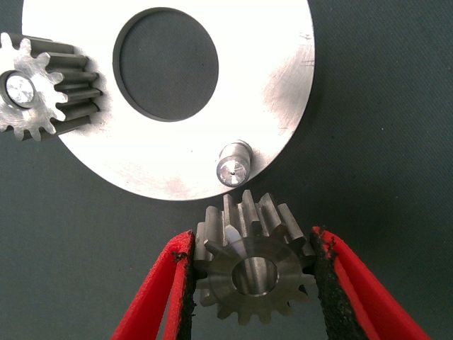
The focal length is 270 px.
- What does the bare steel pin measure across?
- 1.4 centimeters
- Nearer to camera: the bare steel pin, or the smaller gear at 251,265?
- The smaller gear
- How far is the pale gear at 42,89 from where the picture was taken?
- 10.6 centimeters
